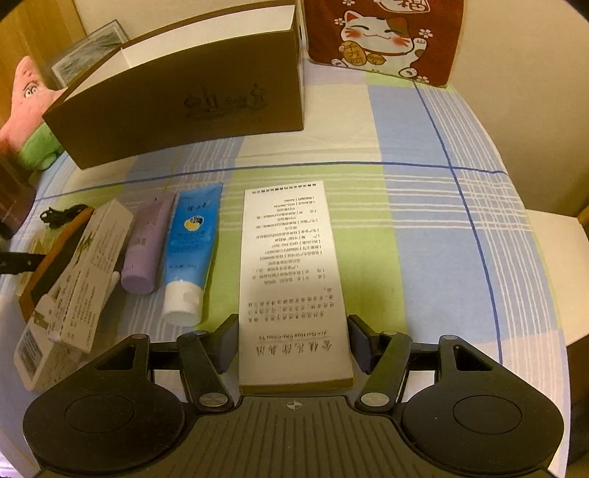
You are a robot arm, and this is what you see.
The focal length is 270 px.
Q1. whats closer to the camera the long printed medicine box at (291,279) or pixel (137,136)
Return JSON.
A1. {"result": "long printed medicine box at (291,279)"}

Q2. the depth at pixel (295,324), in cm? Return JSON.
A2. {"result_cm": 12.9}

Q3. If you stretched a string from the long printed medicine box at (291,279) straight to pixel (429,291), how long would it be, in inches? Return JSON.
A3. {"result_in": 4.2}

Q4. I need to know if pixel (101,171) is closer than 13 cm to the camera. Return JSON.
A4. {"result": false}

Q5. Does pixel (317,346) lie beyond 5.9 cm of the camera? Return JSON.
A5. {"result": true}

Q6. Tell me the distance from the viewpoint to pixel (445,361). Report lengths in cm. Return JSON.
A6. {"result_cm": 6.9}

